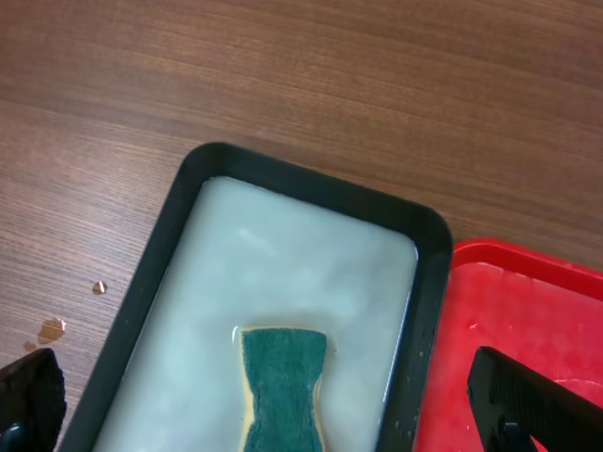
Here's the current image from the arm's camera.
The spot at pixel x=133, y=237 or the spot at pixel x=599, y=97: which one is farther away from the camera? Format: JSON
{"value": "spot at pixel x=599, y=97"}
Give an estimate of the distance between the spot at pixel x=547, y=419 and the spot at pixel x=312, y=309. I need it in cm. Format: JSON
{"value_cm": 22}
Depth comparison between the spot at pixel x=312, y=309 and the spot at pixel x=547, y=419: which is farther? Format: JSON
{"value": "spot at pixel x=312, y=309"}
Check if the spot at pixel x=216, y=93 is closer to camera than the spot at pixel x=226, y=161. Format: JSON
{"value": false}
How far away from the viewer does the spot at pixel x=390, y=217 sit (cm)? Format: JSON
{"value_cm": 30}
